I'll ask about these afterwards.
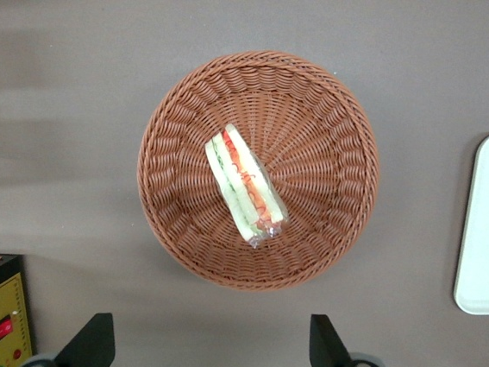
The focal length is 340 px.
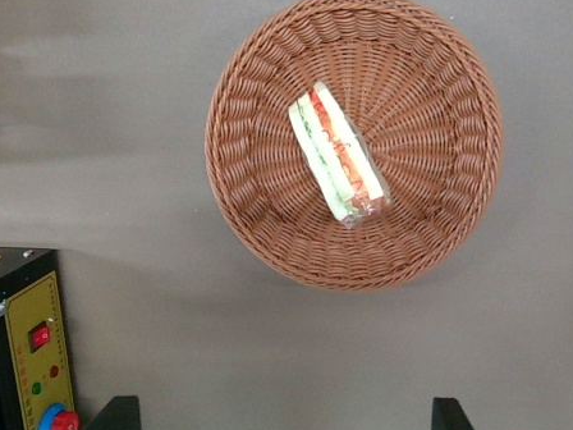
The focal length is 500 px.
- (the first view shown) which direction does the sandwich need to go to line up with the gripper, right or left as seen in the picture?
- left
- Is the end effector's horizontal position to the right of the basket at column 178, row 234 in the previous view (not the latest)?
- yes
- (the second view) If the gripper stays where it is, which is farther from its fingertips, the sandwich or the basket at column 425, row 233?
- the basket
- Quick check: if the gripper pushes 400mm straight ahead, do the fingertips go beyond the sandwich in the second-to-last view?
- yes
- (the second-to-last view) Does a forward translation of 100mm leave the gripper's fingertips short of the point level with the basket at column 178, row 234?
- yes
